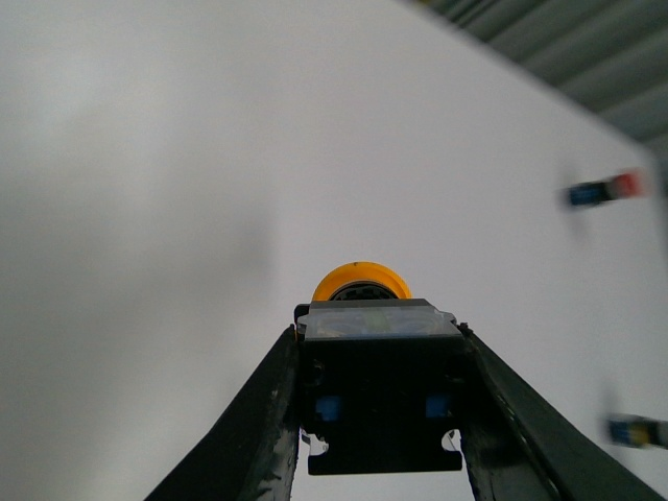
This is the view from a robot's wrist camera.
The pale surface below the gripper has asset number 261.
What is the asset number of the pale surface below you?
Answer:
Asset number 261
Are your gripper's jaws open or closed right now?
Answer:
It's hard to tell for sure, but the jaws look closed or nearly closed around something.
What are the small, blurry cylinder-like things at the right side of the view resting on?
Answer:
A pale, flat surface
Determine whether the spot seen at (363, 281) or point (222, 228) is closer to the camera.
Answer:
The spot seen at (363, 281).
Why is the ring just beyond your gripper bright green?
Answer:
The ring just beyond your gripper isn't green; it's yellow-orange.
